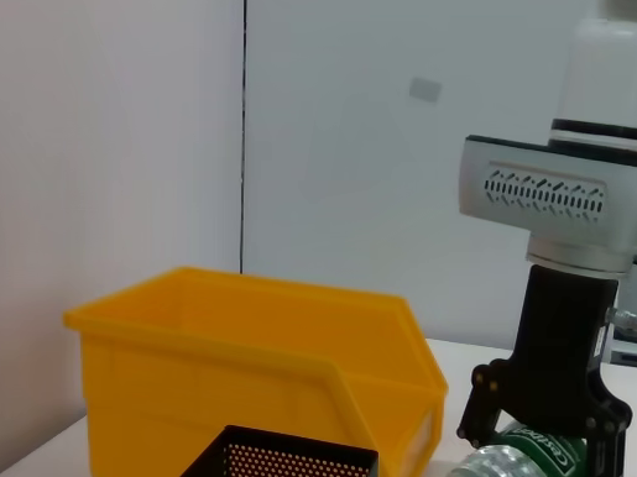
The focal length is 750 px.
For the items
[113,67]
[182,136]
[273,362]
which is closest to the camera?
[273,362]

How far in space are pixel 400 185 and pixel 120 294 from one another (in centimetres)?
38.0

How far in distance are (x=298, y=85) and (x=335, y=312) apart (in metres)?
0.352

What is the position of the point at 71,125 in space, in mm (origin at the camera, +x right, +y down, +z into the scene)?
(-187, -86, 563)

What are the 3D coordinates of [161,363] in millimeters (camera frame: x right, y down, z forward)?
(-94, 75, 446)

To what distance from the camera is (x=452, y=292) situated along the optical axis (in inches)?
31.94

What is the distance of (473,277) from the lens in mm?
803

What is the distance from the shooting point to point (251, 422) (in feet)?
1.425

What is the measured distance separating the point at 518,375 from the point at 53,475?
1.019 ft

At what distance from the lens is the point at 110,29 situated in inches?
23.53

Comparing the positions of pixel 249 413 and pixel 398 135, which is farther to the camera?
pixel 398 135

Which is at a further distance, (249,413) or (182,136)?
(182,136)

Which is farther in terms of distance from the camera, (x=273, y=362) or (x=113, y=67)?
(x=113, y=67)

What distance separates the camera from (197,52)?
0.730 meters

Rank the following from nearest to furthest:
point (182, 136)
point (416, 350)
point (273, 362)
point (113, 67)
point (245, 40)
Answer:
point (273, 362)
point (416, 350)
point (113, 67)
point (182, 136)
point (245, 40)

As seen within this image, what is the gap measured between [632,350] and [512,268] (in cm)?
167.8

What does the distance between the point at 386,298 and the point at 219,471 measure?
8.74 inches

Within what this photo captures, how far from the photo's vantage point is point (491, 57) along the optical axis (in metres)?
0.757

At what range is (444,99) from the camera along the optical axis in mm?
776

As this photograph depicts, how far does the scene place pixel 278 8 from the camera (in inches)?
31.62

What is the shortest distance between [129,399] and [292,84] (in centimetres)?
45.0

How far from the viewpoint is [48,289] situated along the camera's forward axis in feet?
1.836

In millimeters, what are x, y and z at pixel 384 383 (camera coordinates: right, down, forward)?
(46, 102, 530)
